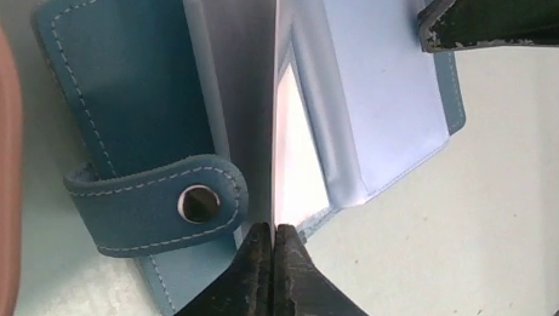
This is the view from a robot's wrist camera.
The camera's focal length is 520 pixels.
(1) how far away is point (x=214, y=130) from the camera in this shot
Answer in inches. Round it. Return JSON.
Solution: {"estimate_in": 6}
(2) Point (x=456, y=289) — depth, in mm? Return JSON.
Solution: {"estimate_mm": 269}
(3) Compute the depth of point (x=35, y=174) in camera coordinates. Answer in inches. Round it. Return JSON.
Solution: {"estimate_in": 5}
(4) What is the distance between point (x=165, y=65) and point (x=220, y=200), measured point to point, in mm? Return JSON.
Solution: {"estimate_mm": 44}
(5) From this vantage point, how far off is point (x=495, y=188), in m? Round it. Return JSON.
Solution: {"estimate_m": 0.28}
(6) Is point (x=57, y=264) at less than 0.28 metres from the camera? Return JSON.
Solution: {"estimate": true}
